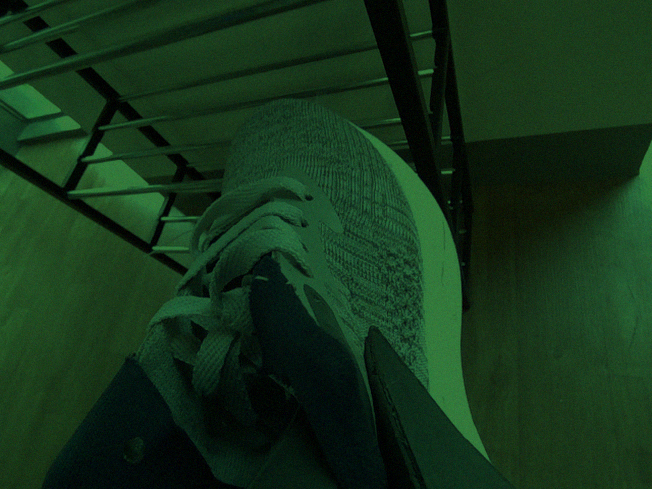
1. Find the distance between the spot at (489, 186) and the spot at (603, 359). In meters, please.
0.296 meters
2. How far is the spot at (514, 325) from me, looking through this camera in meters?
0.552 meters
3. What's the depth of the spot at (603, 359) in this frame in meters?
0.501 meters
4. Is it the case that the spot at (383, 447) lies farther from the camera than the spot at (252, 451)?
no
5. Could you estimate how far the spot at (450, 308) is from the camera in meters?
0.146 meters
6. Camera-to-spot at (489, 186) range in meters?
0.657 meters
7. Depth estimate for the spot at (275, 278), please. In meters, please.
0.083 meters
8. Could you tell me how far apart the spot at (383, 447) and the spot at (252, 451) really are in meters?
0.041 meters
